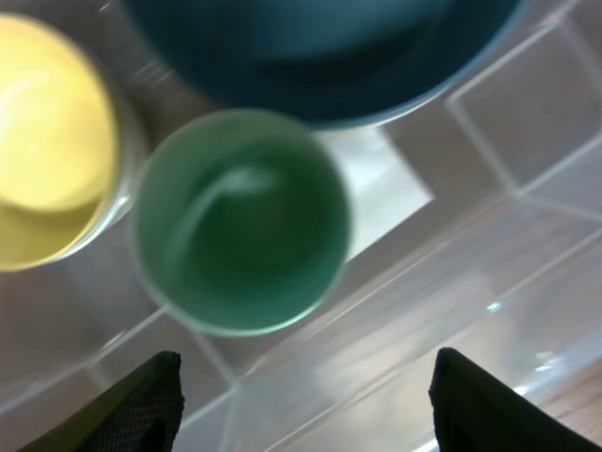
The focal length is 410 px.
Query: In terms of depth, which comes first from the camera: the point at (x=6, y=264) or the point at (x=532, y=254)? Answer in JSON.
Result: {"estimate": "point at (x=6, y=264)"}
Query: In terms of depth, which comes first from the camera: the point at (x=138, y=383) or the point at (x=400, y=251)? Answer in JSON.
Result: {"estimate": "point at (x=138, y=383)"}
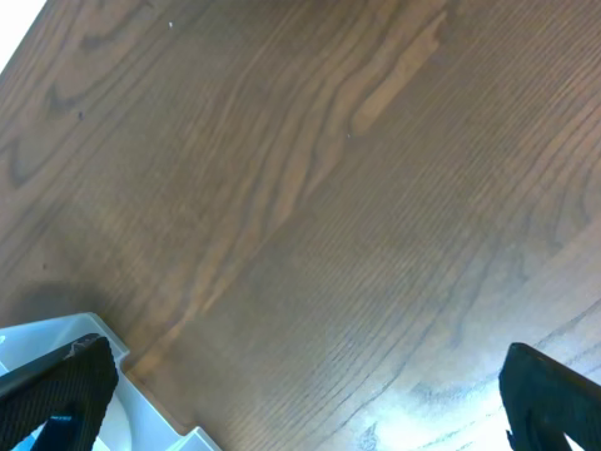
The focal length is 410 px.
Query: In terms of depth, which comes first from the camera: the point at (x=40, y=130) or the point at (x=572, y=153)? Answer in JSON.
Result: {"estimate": "point at (x=572, y=153)"}
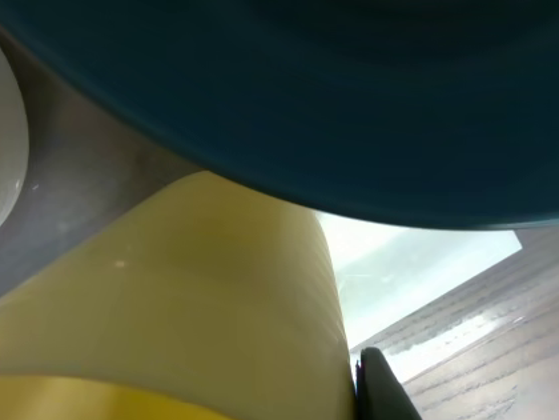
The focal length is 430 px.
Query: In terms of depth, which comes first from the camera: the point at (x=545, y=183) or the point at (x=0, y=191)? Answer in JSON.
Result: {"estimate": "point at (x=545, y=183)"}
